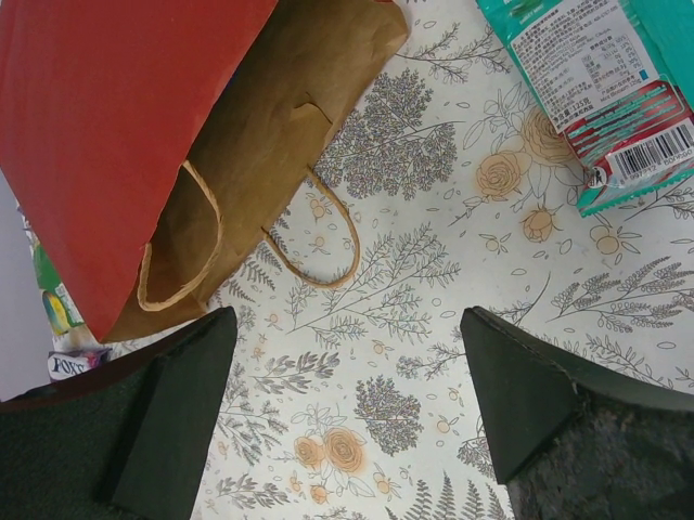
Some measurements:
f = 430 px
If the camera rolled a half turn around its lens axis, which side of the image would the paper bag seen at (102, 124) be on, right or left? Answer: right
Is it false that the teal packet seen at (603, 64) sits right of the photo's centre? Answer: no
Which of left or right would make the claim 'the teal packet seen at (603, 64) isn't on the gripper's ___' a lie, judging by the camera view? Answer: right
